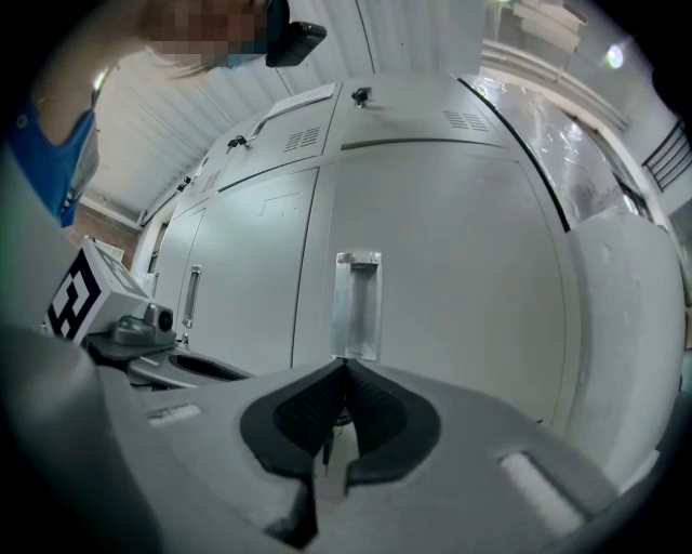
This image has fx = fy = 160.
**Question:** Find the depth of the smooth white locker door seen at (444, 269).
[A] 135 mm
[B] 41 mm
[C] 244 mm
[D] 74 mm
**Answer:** A

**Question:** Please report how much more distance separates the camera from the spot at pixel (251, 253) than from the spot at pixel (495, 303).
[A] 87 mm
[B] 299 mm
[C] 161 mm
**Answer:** A

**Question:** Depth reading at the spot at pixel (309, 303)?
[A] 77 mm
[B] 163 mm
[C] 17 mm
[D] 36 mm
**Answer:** B

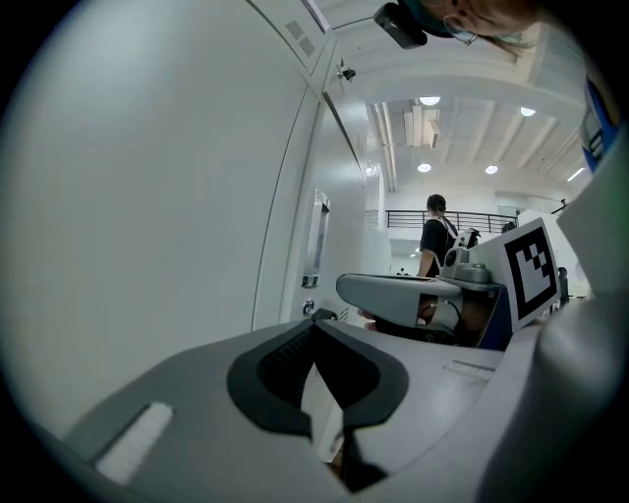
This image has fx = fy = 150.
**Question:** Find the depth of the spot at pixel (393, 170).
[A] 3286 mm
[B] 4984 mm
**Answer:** B

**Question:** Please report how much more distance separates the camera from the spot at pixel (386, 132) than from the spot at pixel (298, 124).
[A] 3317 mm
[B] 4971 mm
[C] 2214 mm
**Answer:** A

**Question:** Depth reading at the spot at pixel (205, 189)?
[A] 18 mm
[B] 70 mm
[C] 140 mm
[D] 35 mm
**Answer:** B

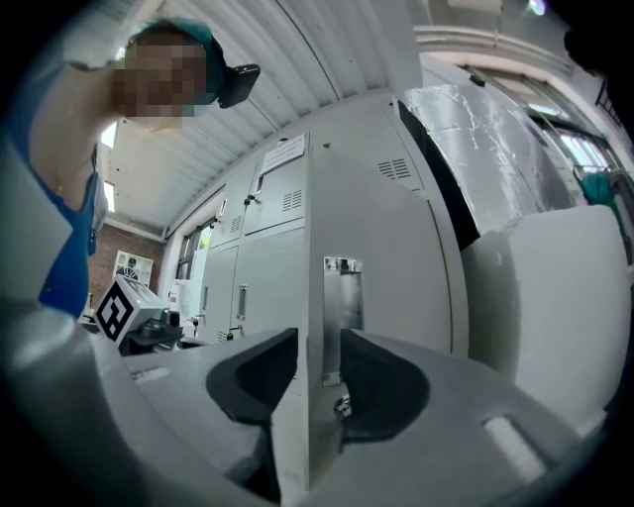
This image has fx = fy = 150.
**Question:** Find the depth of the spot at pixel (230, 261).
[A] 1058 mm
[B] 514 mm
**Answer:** B

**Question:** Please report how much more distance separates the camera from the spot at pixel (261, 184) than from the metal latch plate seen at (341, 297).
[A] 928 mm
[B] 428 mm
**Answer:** B

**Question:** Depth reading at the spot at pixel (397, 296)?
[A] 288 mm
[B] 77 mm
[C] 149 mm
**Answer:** C

